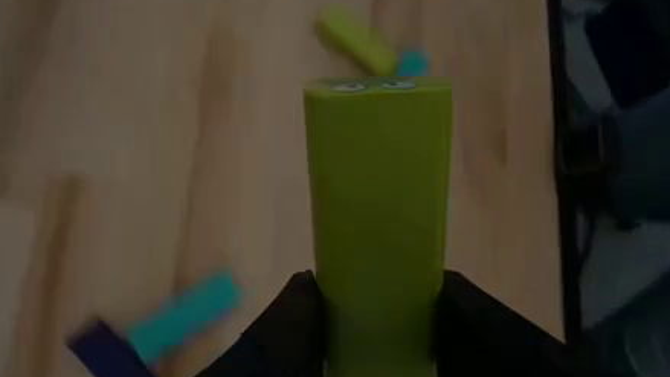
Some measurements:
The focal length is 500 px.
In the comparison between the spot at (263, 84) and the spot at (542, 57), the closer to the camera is the spot at (263, 84).
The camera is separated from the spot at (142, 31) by 38.1 cm.
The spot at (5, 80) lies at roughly 34.0 cm from the camera.
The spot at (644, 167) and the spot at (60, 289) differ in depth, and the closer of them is the spot at (60, 289).
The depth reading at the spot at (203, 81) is 38.6 cm.
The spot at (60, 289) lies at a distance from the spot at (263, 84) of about 21.0 cm.
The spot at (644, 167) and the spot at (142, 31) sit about 45.3 cm from each other.
